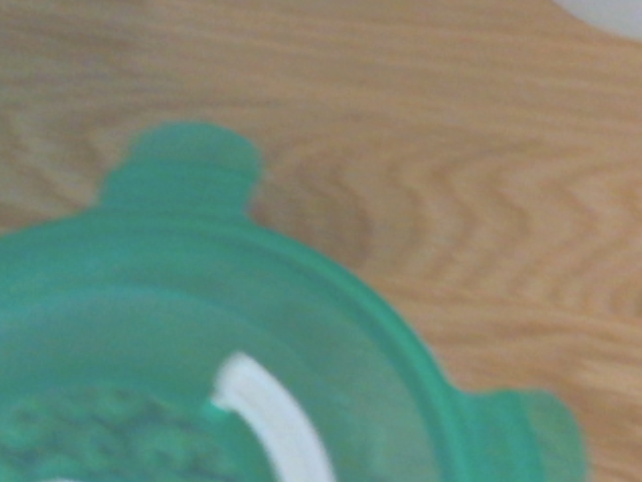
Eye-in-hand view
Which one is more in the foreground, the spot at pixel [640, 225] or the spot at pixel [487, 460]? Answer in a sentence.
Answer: Between the spot at pixel [640, 225] and the spot at pixel [487, 460], the one closer to the camera is the spot at pixel [487, 460].
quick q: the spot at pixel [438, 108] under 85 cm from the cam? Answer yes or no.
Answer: Yes
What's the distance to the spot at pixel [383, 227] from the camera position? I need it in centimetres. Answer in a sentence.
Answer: The spot at pixel [383, 227] lies at roughly 36 cm from the camera.
